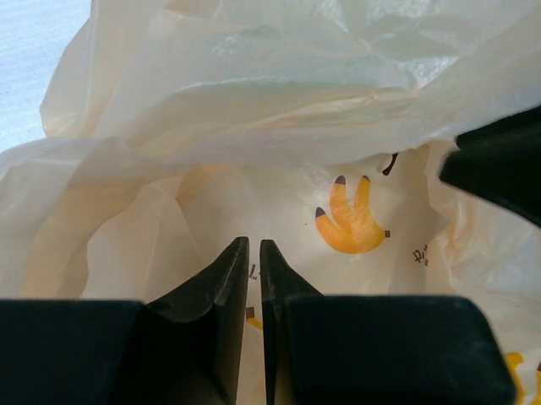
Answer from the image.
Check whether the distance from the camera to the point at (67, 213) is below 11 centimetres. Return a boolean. false
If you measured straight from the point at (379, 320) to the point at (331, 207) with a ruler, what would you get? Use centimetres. I'd say 18.2 centimetres.
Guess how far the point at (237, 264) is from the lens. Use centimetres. Roughly 11.4 centimetres.
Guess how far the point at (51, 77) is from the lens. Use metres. The camera is 0.182 metres from the point at (51, 77).
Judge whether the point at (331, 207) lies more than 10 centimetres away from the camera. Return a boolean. true
